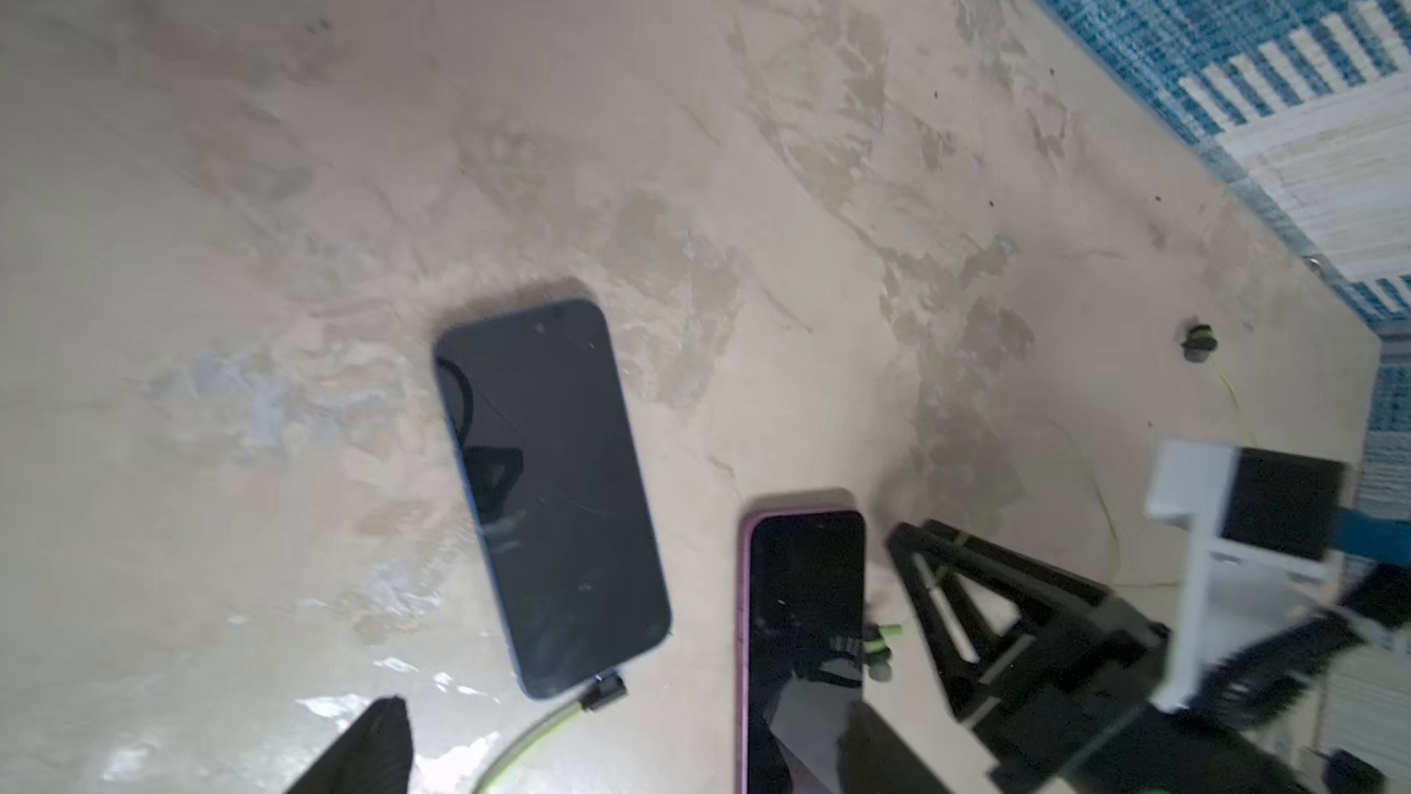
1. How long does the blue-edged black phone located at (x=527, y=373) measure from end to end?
5.6 inches
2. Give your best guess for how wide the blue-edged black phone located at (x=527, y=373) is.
2.7 inches
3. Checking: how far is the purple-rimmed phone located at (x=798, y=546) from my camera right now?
10.8 inches
